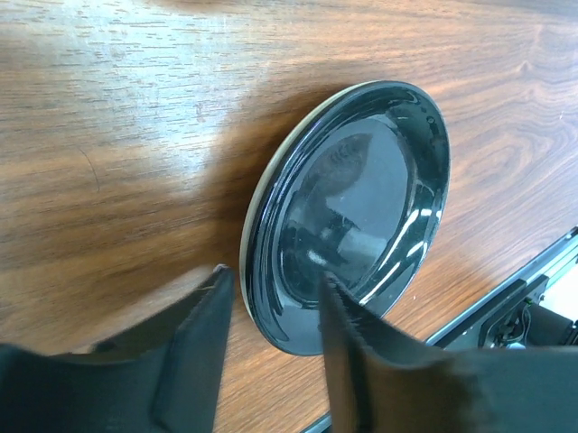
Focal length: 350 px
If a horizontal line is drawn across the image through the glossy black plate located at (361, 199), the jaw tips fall below it.
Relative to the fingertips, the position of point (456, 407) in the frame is lower.
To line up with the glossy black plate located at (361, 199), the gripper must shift right.
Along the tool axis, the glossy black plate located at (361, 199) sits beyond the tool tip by 56 mm.
